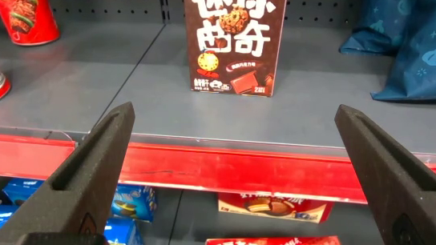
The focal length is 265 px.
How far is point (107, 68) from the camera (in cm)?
34.8
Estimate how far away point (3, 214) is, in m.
0.502
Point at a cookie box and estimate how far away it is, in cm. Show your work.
Position in the image: (234, 31)
Opposite edges: (188, 36), (280, 36)
Apparent size = 280 − 188 = 92 px
Physical size ≈ 9.0 cm
Distance from the camera = focal length × physical size / apparent size = 265 × 9.0 / 92 = 25.9 cm
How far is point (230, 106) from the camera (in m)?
0.286
